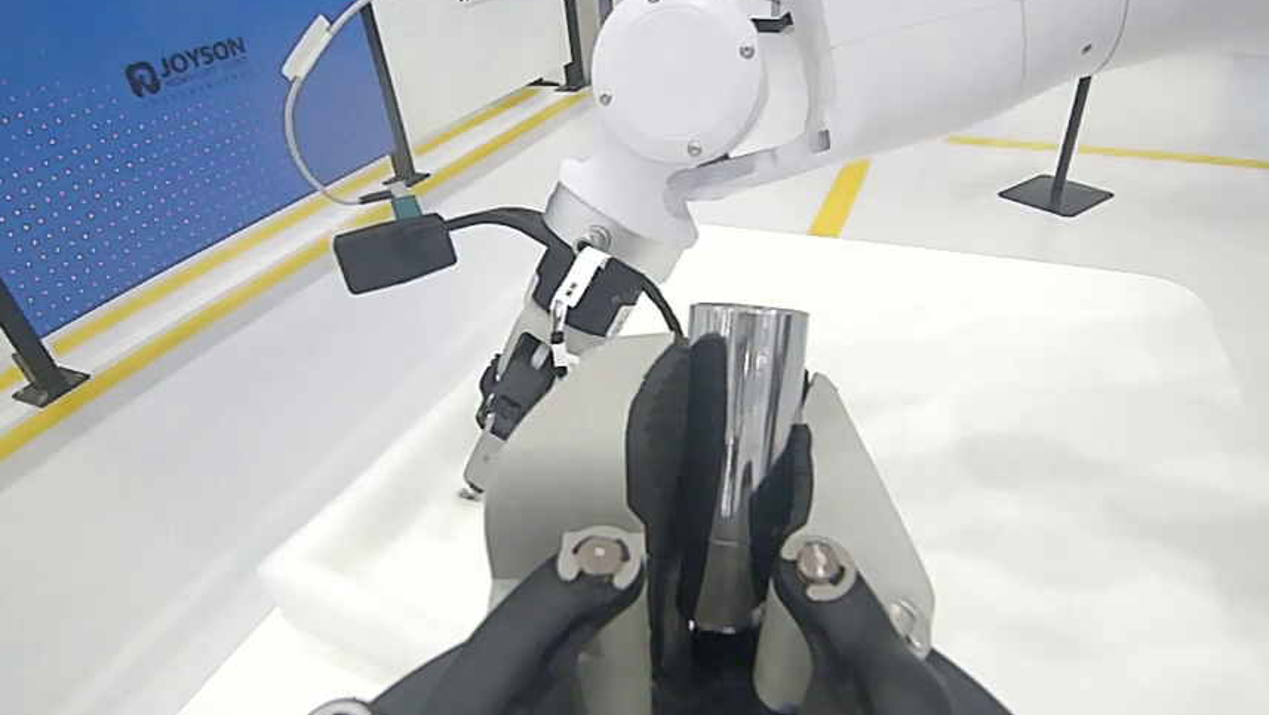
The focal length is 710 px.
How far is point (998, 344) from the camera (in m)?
0.620
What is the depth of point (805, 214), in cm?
242.8
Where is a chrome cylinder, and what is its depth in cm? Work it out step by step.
Pixel: (761, 340)
Edges: (727, 630), (749, 306)
Size in pixels = sqrt((749 - 727)**2 + (630 - 306)**2) = 325 px
True size ~ 5.1 cm
Distance = focal length * true size / size in pixels = 710 * 5.1 / 325 = 11.1 cm
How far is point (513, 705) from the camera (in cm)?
7.7
